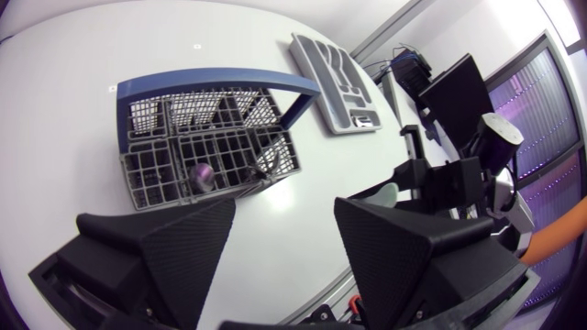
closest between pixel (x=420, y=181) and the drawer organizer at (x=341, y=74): Pixel (x=420, y=181)
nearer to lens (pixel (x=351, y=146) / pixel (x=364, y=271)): Pixel (x=364, y=271)
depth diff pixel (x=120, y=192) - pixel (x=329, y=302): -6cm
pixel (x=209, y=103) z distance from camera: 25cm
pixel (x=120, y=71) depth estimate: 30cm
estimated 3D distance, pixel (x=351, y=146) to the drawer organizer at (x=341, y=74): 29cm
